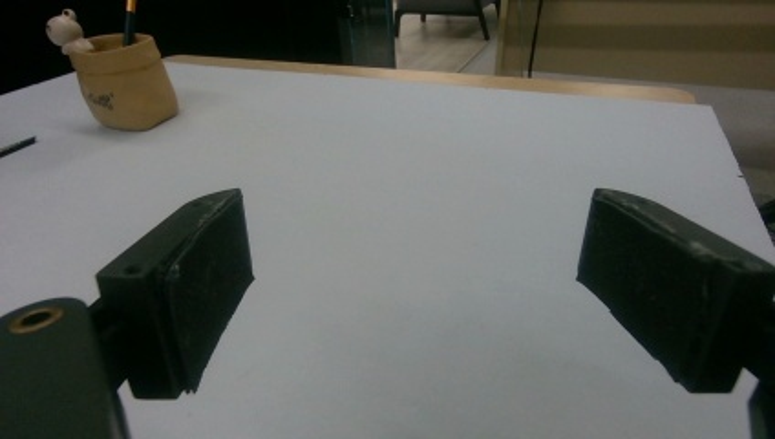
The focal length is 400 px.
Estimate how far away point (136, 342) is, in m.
0.07
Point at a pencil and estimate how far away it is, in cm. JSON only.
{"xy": [127, 37], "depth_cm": 38.9}
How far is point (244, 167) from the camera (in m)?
0.32
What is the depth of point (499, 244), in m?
0.23
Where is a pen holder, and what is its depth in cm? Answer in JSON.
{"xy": [127, 90], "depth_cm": 37.0}
